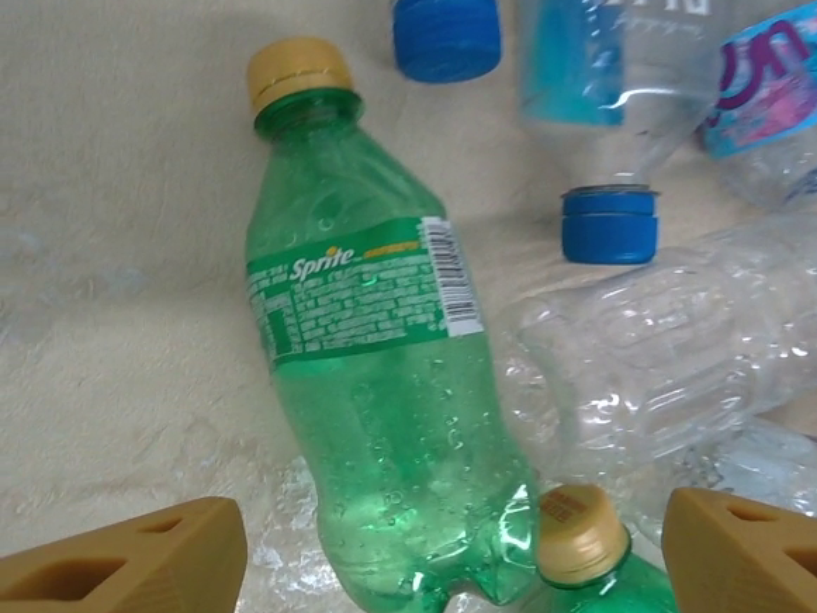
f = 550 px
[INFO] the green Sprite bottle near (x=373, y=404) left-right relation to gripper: Left
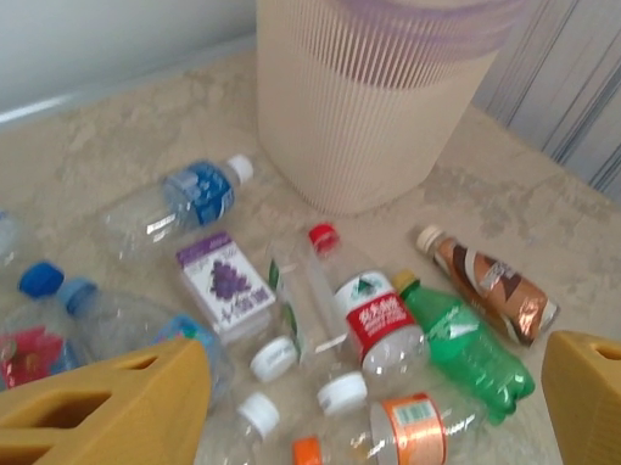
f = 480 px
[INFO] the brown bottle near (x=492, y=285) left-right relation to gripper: Right
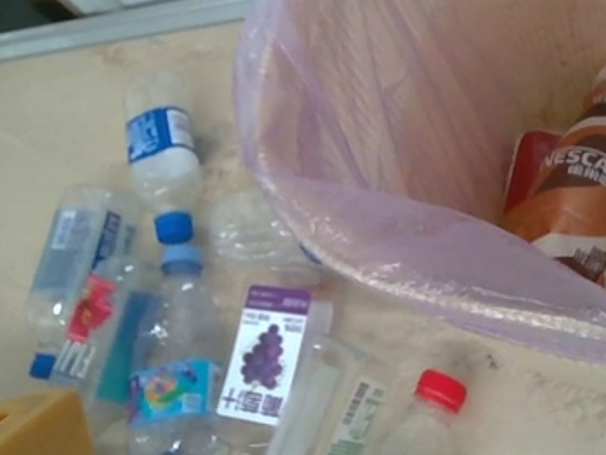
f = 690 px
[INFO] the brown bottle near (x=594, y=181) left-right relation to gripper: Right
